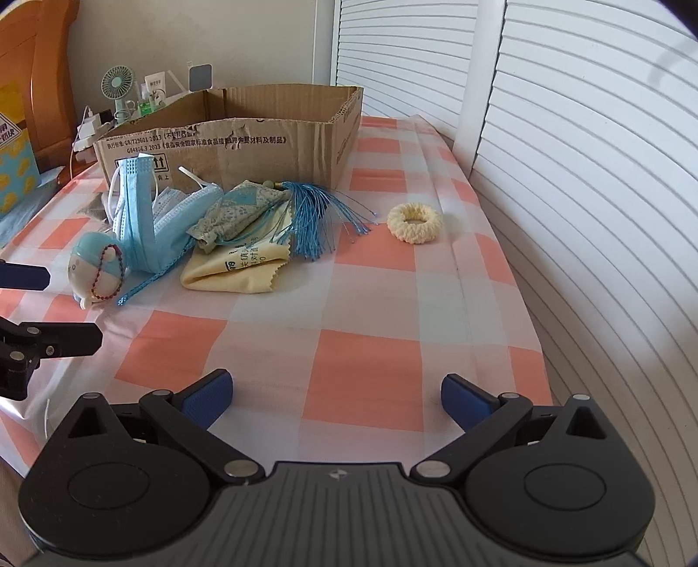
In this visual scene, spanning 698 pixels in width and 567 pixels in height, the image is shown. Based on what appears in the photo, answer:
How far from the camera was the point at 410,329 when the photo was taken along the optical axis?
0.18m

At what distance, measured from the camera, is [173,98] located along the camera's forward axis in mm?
758

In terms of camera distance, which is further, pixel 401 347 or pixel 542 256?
pixel 542 256

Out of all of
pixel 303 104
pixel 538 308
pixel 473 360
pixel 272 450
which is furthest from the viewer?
pixel 303 104

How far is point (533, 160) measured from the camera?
0.985ft

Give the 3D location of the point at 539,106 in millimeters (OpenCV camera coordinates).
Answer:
(222, -216, 261)

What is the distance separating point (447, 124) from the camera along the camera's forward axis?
48.1 cm

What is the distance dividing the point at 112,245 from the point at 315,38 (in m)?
1.04

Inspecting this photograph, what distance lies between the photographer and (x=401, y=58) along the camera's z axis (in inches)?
21.08

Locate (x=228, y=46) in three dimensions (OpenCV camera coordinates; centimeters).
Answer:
(-35.1, -81.2, 75.8)

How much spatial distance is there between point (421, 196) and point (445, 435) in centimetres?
22.9

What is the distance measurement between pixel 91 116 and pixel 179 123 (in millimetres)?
594

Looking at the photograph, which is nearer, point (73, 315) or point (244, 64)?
point (73, 315)

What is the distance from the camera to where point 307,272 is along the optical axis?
21.7 centimetres

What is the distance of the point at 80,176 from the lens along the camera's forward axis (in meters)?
0.35

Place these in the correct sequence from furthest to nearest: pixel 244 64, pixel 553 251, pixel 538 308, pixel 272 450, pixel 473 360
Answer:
pixel 244 64 → pixel 538 308 → pixel 553 251 → pixel 473 360 → pixel 272 450

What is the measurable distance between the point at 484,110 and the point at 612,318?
0.976 ft

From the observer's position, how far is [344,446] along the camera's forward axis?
0.14 metres

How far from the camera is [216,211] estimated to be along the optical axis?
8.90 inches

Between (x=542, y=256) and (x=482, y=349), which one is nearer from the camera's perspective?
(x=482, y=349)

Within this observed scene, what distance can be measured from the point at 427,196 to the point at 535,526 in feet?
0.98

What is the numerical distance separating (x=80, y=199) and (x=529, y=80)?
0.57 meters

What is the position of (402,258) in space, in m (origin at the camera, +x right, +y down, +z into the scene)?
(0.045, -0.031, 0.229)
